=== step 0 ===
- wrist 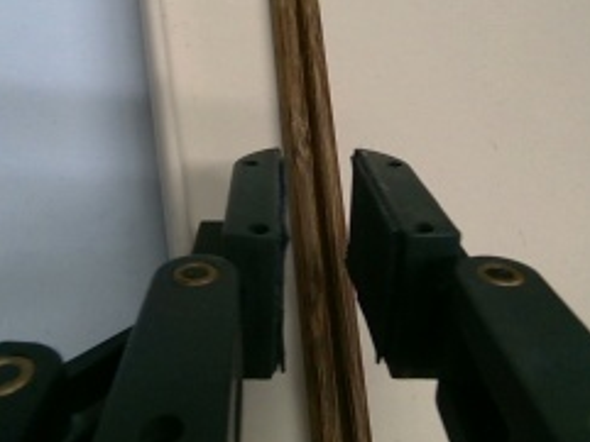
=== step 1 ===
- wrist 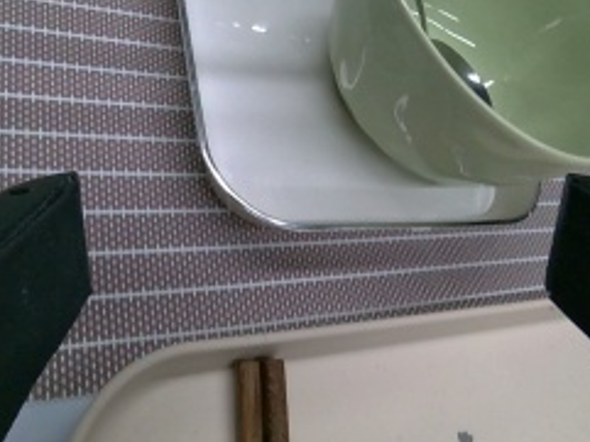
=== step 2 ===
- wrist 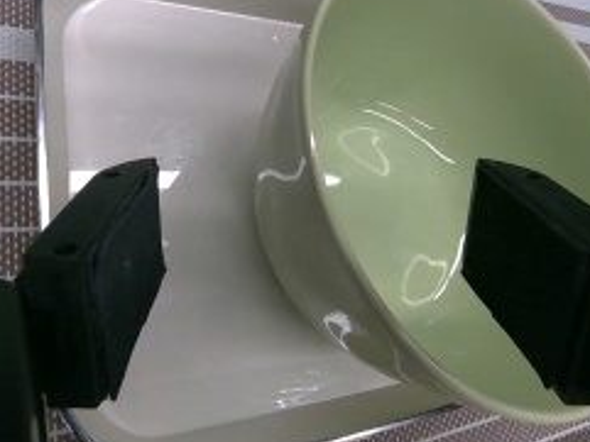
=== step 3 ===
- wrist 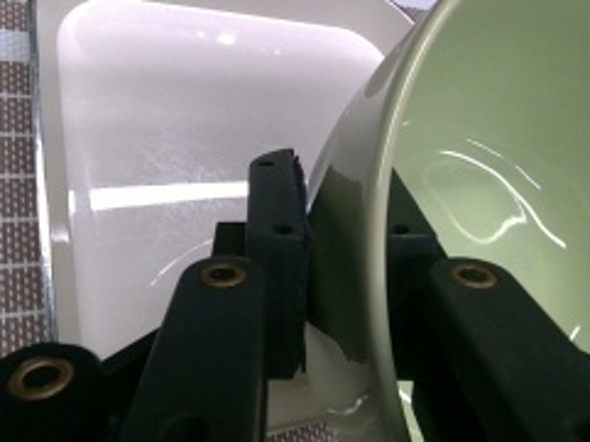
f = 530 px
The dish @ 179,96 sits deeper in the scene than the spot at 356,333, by 10.0cm.
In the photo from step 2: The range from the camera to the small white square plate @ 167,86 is 16.5cm.
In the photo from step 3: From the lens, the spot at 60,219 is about 14.3cm away.
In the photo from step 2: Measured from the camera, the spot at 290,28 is 19.6cm away.
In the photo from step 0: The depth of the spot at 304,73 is 13.7cm.
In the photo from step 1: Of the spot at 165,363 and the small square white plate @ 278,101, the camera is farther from the small square white plate @ 278,101.
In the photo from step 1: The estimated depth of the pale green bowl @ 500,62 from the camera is 23.5cm.
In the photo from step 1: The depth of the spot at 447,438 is 17.8cm.
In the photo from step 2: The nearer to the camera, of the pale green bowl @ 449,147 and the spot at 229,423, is the spot at 229,423.
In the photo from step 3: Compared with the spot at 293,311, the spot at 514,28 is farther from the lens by 3.6cm.
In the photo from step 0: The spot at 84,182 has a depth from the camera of 10.5cm.
